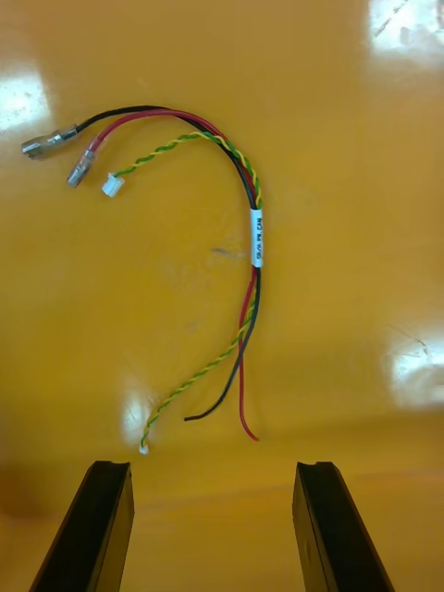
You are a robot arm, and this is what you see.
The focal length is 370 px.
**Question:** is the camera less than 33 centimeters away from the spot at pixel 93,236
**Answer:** yes

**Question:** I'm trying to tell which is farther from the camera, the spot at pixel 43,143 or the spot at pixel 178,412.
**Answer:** the spot at pixel 178,412

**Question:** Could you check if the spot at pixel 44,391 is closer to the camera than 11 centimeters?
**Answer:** no

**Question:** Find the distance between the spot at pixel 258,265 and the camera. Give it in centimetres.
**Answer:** 15.9 centimeters

